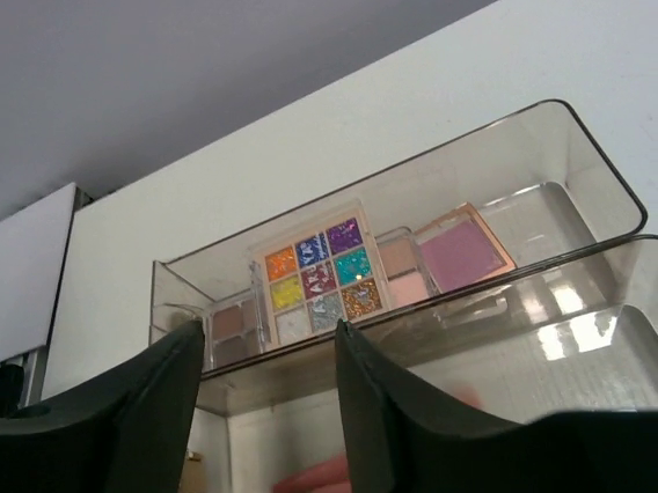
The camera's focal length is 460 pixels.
How far apart are the jaw tips and the thin coral-pink stick at (315,482)? [centimeters] Leave out the unit.

12.0

Work out how far left or right the small brown palette at (231,331) is from the claw. [centimeters] Leave out the unit. Positive means left.

+2.7

how far is the multicoloured glitter eyeshadow palette at (315,281) off the gripper centerline, left or right? [centimeters] Leave out the unit. Count left as positive.

-2.0

Side of the square pink compact at (460,255) with respect to the end effector: left or right?

right

How far past the fingertips, in the pointing direction, is the square pink compact at (460,255)? [centimeters] Leave out the unit.

7.2

